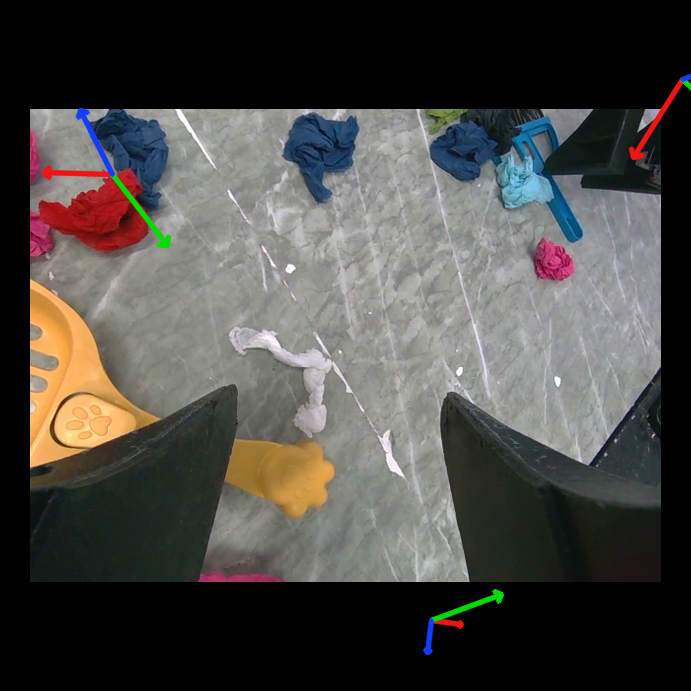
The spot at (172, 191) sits 24.9 cm from the camera.
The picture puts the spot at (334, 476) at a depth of 25.2 cm.
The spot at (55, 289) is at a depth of 21.2 cm.
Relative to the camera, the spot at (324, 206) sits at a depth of 29.3 cm.
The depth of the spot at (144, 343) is 22.4 cm.
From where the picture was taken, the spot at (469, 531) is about 10.5 cm away.
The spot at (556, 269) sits 37.2 cm from the camera.
